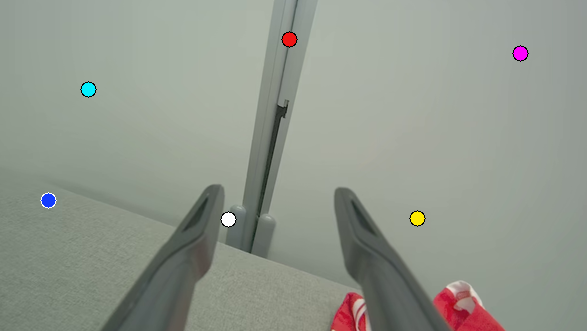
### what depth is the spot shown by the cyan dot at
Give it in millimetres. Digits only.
608

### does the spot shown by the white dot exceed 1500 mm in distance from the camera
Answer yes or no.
No

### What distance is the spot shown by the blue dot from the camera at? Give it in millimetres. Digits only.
363

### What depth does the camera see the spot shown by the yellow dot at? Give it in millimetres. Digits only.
554

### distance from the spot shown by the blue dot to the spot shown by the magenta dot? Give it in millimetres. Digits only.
702

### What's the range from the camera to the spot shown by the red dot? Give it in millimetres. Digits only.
492

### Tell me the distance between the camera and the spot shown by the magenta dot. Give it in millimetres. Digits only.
419

